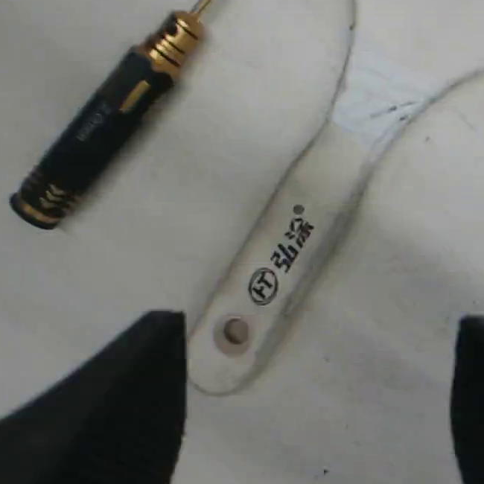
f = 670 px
how far in front of the tool tip is the paintbrush seen at column 284, row 256, along the approach
I need it in cm. Tell me briefly.
Around 10.1 centimetres forward.

To line the hand up with the screwdriver seen at column 90, row 129, how far left or right, and how far up or down? I need it in cm. Tell me briefly.
7.6 centimetres left and 1.4 centimetres up, roughly.

Is the paintbrush seen at column 284, row 256 to your left, gripper-wise?
yes

Please estimate how far the screwdriver seen at column 90, row 129 lies ahead of the gripper tips along its pointing axis. I need it in cm. Tell me briefly.
About 11.6 centimetres.

